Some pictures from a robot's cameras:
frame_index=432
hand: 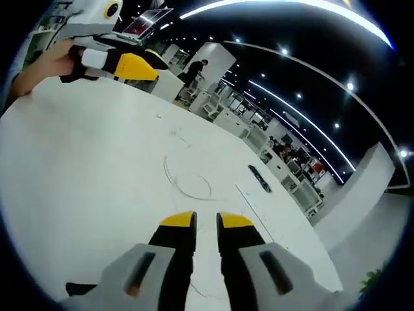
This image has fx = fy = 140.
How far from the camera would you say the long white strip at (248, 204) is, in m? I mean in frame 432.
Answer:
0.34 m
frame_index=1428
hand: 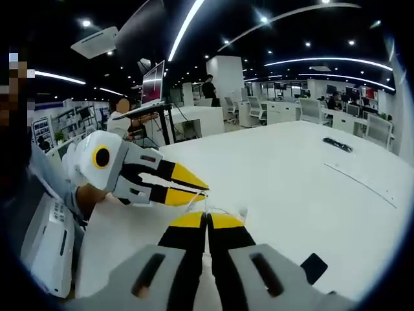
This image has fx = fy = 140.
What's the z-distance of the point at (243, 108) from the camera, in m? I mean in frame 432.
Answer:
4.84 m
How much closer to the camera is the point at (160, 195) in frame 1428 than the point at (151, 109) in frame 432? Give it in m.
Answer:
0.24 m
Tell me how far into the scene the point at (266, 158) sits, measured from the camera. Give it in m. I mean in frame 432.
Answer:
2.33 m
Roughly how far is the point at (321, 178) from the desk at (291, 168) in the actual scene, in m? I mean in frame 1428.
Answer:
0.09 m
